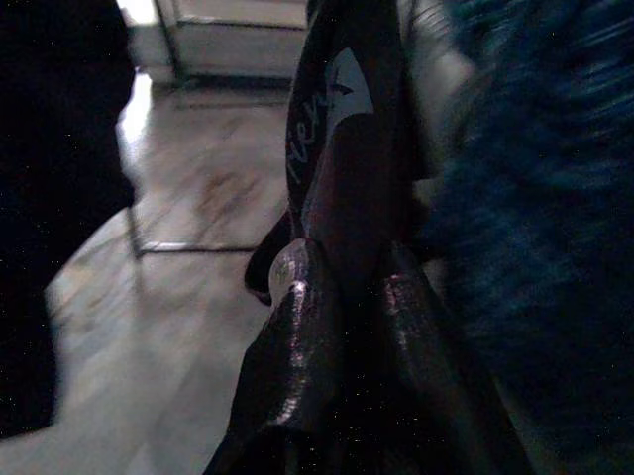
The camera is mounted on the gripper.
The estimated depth of the surface at (135, 367) from the camera is 754 mm.
Of the surface at (303, 294) and the surface at (153, 369), the more remote from the camera is the surface at (153, 369).
Going straight from the surface at (153, 369) to the surface at (245, 194) covers 511 mm.
From the camera's viewpoint, the closer of the surface at (245, 194) and the surface at (88, 305) is the surface at (88, 305).
